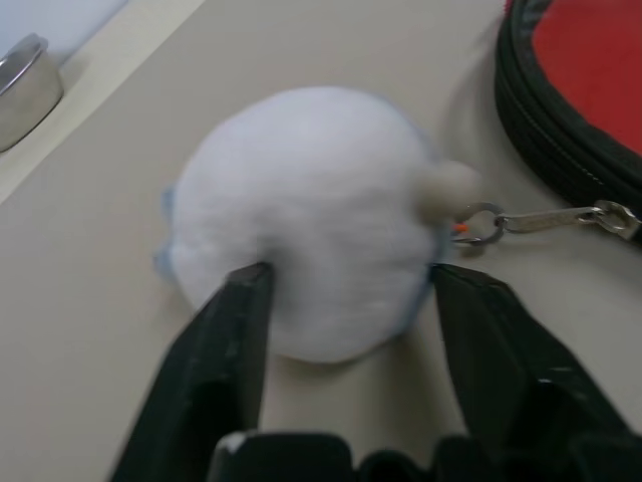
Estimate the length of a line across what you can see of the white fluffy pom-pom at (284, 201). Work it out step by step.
True size ≈ 7.7 cm
Endpoints: (196, 152), (425, 281)
Size in the image = √((425 − 196)² + (281 − 152)²) = 263 px
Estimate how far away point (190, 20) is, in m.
0.373
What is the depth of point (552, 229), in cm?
12.1
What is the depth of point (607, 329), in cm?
10.2
